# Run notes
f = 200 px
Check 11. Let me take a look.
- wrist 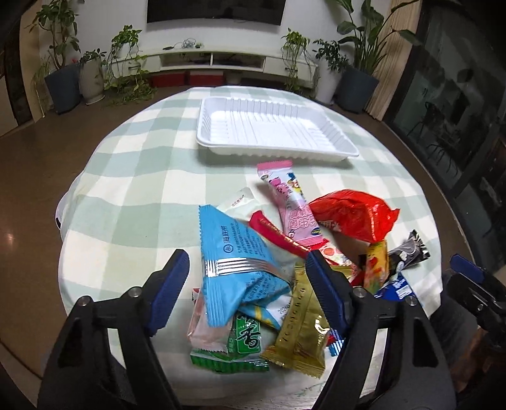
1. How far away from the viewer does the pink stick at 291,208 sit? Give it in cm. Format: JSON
{"answer_cm": 21.6}
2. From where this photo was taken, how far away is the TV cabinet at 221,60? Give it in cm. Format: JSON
{"answer_cm": 158.3}
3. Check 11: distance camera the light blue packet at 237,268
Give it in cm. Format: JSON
{"answer_cm": 10.8}
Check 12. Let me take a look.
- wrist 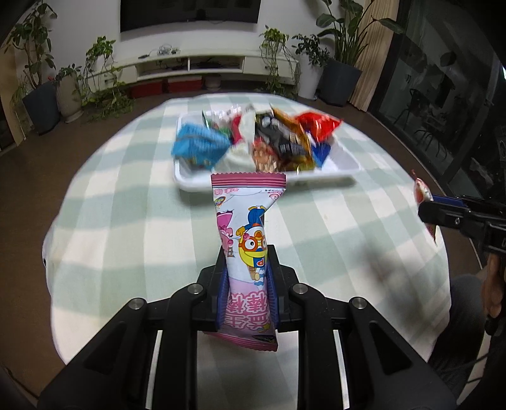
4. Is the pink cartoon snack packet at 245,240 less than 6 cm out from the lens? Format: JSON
{"answer": false}
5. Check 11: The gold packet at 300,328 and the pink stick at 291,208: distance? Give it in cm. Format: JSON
{"answer_cm": 13.1}
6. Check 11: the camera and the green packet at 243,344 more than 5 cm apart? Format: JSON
{"answer": true}
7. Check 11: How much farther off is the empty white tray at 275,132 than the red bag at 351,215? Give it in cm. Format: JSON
{"answer_cm": 16.5}
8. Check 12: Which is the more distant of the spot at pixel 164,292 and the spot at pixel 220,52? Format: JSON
{"answer": "spot at pixel 220,52"}
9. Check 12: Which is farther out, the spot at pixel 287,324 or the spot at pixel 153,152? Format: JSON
{"answer": "spot at pixel 153,152"}
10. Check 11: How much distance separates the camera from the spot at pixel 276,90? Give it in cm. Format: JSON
{"answer_cm": 54.3}
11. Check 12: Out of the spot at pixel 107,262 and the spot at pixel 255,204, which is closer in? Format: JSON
{"answer": "spot at pixel 255,204"}
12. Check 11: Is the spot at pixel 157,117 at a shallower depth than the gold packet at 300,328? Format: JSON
{"answer": false}
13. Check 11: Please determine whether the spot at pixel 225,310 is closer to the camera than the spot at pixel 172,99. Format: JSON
{"answer": true}
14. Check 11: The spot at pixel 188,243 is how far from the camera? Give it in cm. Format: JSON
{"answer_cm": 19.2}
